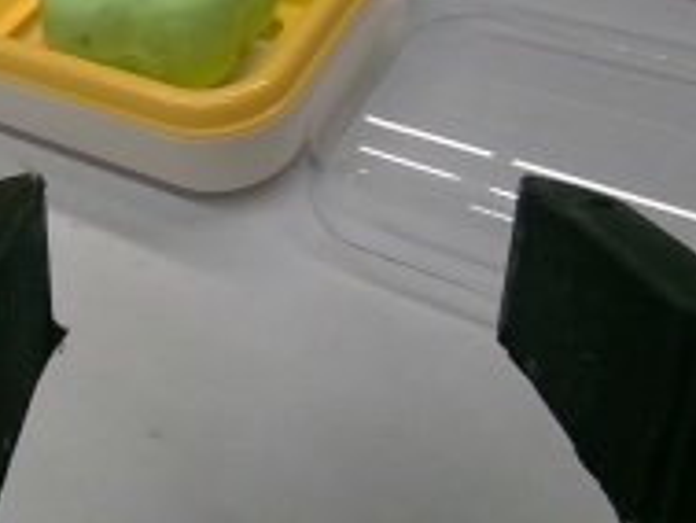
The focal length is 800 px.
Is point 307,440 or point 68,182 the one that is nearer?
point 307,440

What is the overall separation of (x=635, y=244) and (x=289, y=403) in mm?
98

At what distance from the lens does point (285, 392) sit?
172 millimetres

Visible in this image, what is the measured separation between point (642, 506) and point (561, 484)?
0.082 meters

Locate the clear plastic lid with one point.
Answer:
(649,149)

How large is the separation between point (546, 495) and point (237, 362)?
6.6 centimetres

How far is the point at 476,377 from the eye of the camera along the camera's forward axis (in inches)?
6.89

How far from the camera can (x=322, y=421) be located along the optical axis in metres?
0.168

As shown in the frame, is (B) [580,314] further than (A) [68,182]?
No

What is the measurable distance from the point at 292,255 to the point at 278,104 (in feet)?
0.119

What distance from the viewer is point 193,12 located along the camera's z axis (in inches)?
7.24

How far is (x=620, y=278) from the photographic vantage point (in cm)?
8.5

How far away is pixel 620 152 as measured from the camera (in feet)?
0.693

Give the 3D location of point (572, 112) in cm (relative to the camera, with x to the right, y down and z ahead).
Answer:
(5.8, -3.9, 22.0)

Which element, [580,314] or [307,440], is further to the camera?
[307,440]

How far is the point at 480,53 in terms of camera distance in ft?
0.769

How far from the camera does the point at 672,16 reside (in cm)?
24.2

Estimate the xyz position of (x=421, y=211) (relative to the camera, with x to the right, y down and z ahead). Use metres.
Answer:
(0.017, -0.012, 0.200)
